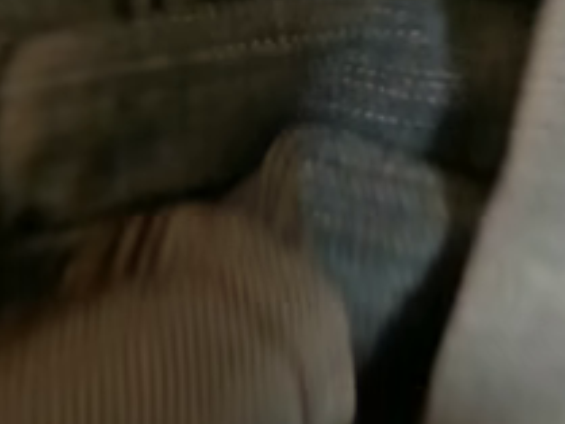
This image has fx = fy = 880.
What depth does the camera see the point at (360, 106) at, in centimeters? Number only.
9.4

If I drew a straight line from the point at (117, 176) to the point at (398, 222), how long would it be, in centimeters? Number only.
3.2

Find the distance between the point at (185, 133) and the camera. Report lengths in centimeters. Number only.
9.7

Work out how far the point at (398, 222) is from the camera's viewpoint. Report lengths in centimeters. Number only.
9.3

